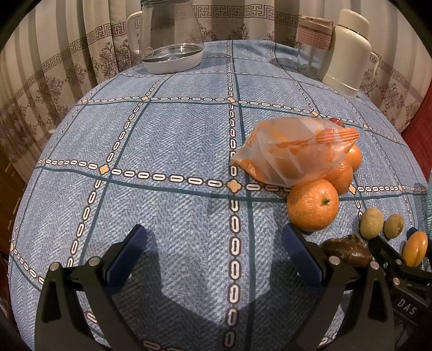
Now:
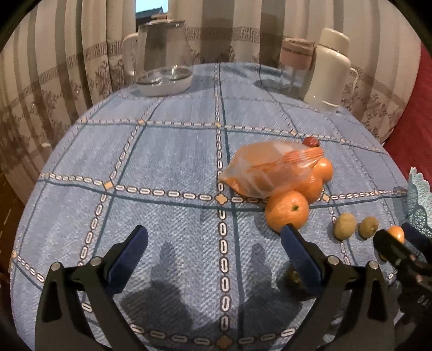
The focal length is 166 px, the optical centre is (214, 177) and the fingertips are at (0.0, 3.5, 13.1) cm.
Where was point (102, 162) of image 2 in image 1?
[99, 143]
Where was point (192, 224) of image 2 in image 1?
[198, 216]
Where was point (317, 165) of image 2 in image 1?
[350, 150]
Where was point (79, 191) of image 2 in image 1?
[73, 177]
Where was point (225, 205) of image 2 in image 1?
[239, 193]
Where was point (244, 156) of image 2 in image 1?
[266, 131]
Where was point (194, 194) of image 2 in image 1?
[202, 179]
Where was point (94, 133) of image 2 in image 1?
[93, 113]
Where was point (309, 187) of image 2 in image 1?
[340, 176]
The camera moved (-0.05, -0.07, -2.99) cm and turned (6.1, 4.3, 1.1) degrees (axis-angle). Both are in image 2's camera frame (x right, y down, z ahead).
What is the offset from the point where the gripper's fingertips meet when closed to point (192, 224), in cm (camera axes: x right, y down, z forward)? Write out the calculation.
Match in image 1: (198, 216)
Lens distortion: small
With the camera's turn undone = (198, 216) rotated by (-6.1, -4.3, -1.1) degrees = (186, 236)
Shift in y = 236 - 224 = 12 px
Pixels from centre = 236 - 177 = 59 px
Depth = (focal length * move down - pixels from centre * move ahead) / shift = (166 * (-0.07) - 59 * (-2.99)) / 12 = (-11.62 - (-176.41)) / 12 = 164.79 / 12 = 13.7 cm
Right of the camera = (x - centre x) * depth / focal length = (192 - 214) * 13.7 / 166 = -1.8 cm
Down from the camera = (y - centre y) * depth / focal length = (224 - 177) * 13.7 / 166 = 3.9 cm
From the fingertips = (right, down, depth) - fingertips = (-1.8, 3.9, 13.7) - (0.0, 3.5, 13.1) = (-1.8, 0.4, 0.6) cm
Between the fingers? maybe
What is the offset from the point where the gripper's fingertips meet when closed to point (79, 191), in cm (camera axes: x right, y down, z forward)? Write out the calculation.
Match in image 1: (73, 177)
Lens distortion: too large to triangulate
Depth: about 14.5 cm
Right of the camera: about -15.5 cm
Down from the camera: about 1.6 cm
From the fingertips = (right, down, depth) - fingertips = (-15.5, 1.6, 14.5) - (0.0, 3.5, 13.1) = (-15.5, -1.9, 1.4) cm
Between the fingers? no
